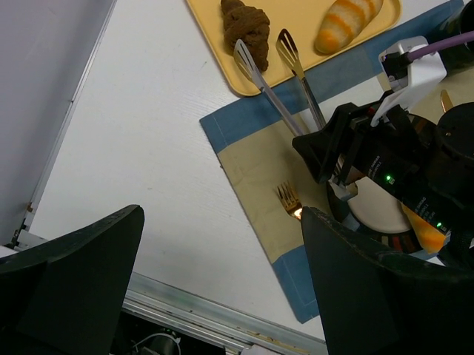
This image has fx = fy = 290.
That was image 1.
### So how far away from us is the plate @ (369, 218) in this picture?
46 centimeters

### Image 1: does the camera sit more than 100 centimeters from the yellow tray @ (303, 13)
nope

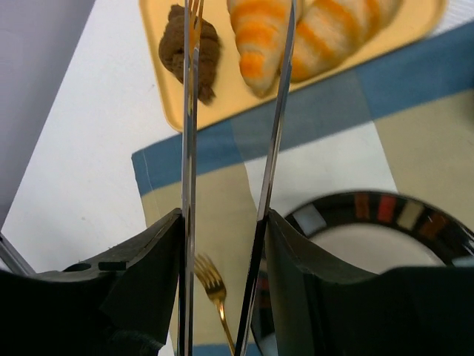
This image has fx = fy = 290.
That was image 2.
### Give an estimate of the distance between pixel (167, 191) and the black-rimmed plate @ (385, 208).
25 centimeters

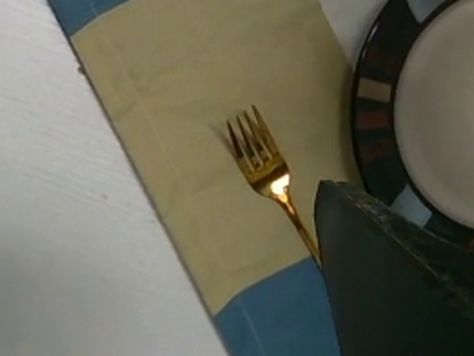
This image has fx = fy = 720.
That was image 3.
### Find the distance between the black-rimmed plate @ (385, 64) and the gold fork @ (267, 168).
10 centimeters

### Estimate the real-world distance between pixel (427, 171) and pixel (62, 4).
25 centimeters

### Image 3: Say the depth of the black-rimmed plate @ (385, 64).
45 centimeters

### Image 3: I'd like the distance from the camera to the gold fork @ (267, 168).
46 centimeters

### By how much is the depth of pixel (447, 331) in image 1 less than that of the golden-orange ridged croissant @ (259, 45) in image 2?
22 centimeters

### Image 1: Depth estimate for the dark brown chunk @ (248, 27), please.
42 centimeters

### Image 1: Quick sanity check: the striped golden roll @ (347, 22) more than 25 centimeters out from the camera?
yep

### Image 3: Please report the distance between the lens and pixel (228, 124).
43 centimeters

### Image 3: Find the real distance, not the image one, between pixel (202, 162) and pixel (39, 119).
10 centimeters

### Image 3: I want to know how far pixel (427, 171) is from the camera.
47 centimeters

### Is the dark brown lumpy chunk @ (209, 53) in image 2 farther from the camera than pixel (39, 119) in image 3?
nope

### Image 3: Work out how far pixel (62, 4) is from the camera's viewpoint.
41 centimeters

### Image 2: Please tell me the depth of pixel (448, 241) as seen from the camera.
24 centimeters

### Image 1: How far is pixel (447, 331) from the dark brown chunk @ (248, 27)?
44 centimeters

